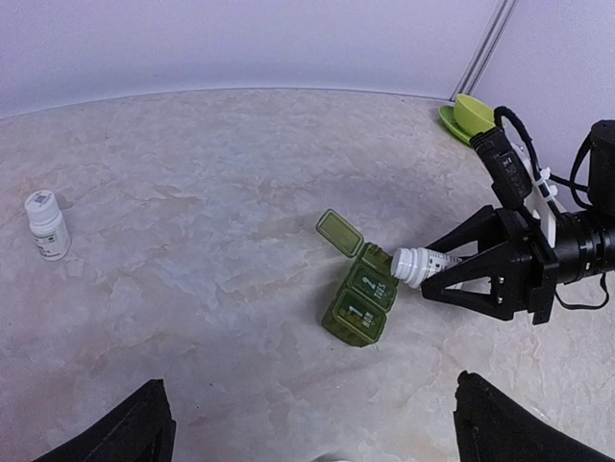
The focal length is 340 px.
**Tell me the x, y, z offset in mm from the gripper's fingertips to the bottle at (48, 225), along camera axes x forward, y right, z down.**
(104, -192, -55)

